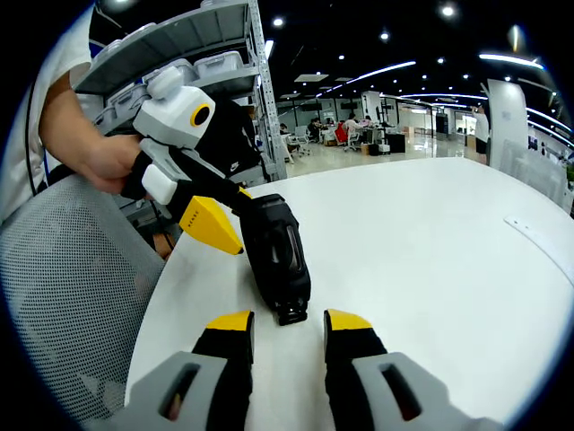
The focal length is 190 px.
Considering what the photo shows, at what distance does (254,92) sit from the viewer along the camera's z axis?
1169 millimetres

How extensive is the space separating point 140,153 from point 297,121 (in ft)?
20.646

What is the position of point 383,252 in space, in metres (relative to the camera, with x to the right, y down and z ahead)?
(0.107, 0.036, 0.200)

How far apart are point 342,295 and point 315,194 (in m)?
0.263

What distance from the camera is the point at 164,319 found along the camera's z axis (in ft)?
0.501

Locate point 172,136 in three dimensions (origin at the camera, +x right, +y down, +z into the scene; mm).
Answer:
(-112, -81, 141)

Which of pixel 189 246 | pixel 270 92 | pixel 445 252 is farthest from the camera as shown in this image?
pixel 270 92

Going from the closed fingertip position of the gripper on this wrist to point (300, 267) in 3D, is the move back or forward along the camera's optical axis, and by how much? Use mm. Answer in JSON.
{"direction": "forward", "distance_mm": 21}

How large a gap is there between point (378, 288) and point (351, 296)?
0.092ft

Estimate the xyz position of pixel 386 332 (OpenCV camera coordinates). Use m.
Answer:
(0.075, 0.087, 0.117)

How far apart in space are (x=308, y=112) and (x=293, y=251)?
254.32 inches

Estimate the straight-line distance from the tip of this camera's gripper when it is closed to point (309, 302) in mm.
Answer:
40

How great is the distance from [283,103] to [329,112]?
1.528 m

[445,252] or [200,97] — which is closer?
[200,97]

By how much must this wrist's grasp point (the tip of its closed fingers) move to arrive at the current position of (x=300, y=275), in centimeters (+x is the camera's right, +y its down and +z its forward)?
(0.4, -2.0, 2.1)

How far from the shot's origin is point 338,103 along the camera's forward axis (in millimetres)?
5291

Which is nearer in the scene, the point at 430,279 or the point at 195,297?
the point at 430,279

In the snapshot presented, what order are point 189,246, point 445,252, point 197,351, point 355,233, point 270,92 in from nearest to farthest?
point 197,351 → point 445,252 → point 355,233 → point 189,246 → point 270,92

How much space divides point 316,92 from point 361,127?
2.184 metres

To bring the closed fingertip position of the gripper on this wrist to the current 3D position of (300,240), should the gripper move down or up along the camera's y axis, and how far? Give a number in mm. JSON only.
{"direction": "up", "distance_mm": 47}

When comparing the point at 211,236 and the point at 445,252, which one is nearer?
the point at 211,236

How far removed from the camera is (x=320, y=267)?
0.201m

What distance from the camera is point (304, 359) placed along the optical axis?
0.370 feet

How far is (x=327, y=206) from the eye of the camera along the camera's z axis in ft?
1.077

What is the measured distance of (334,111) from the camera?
17.753 ft

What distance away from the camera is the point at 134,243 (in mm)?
206

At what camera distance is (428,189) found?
33.2 centimetres
